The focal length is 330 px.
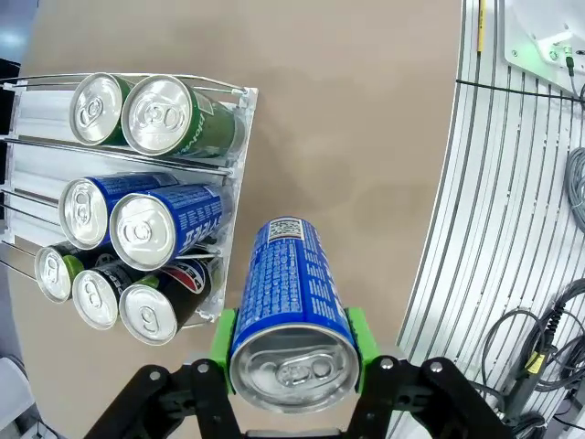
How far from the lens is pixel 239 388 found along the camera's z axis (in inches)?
4.36

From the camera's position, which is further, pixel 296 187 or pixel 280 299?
pixel 296 187

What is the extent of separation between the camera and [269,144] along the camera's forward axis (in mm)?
324

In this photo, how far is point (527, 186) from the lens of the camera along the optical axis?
43.0cm

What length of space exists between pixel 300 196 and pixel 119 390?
0.394 m

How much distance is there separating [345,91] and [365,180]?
9.2cm

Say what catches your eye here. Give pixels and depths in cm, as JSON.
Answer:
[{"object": "slim blue metal can", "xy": [284, 275], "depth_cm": 13.8}, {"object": "brown table", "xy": [366, 110], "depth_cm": 31.1}]

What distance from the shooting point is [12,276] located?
1.274 feet

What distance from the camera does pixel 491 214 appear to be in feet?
1.454

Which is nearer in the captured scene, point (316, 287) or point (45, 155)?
point (316, 287)

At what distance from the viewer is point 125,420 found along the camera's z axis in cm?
7.5

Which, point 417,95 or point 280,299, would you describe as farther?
point 417,95

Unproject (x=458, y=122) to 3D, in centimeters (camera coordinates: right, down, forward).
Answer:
(24.1, -14.5, 42.5)

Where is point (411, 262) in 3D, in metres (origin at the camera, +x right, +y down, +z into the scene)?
(0.126, 0.043, 0.332)

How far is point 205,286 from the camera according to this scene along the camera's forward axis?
11.35 inches

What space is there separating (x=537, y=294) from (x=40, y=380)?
914 millimetres

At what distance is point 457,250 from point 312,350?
16.64 inches

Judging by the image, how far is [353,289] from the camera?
1.125 feet
